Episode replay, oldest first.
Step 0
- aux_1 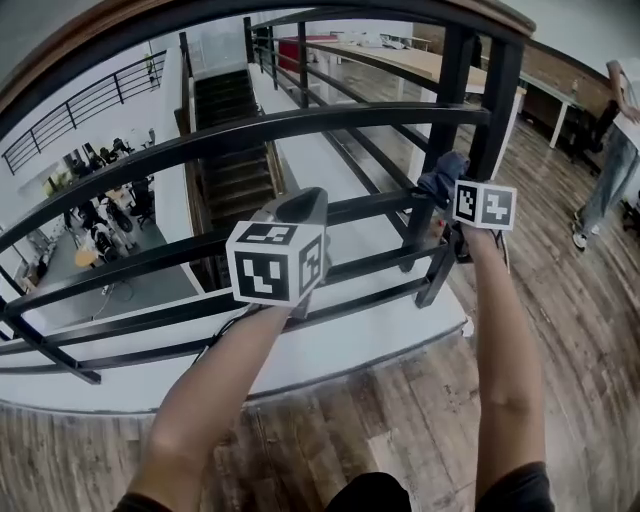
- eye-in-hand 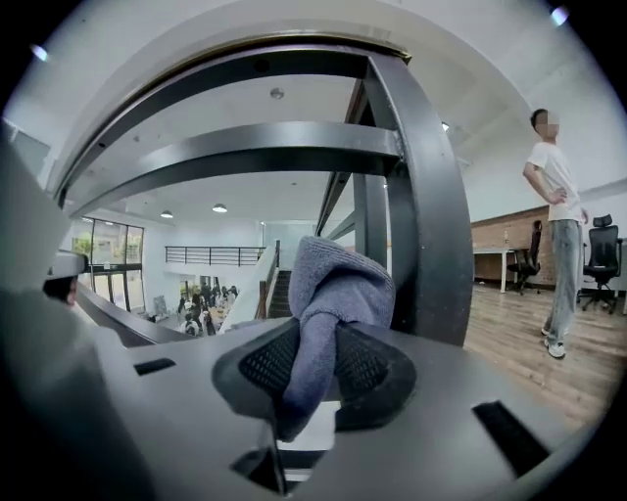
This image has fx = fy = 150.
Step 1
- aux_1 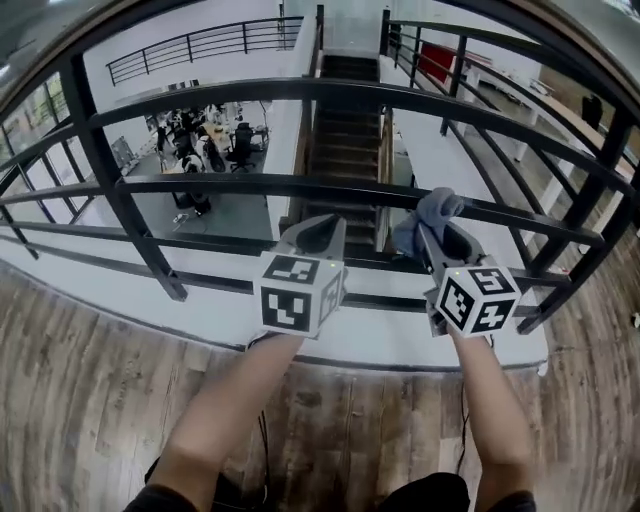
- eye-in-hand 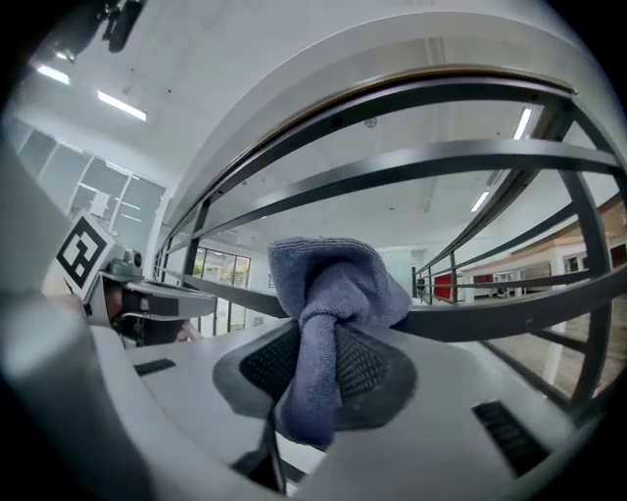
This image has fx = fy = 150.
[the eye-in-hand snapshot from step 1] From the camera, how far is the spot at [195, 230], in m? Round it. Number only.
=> 0.5
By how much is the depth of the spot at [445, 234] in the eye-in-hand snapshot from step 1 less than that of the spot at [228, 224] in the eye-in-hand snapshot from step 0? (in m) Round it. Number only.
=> 1.9
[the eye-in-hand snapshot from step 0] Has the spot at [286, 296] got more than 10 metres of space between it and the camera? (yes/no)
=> no
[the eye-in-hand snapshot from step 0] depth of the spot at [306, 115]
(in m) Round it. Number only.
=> 2.6
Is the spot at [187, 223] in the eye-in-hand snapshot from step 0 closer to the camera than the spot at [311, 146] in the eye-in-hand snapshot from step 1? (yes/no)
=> no
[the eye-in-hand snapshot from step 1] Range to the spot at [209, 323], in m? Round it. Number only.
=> 5.8
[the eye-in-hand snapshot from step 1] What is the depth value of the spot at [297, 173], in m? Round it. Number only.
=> 4.1
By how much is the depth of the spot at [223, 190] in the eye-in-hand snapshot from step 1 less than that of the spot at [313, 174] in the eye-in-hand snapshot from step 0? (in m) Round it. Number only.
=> 4.6
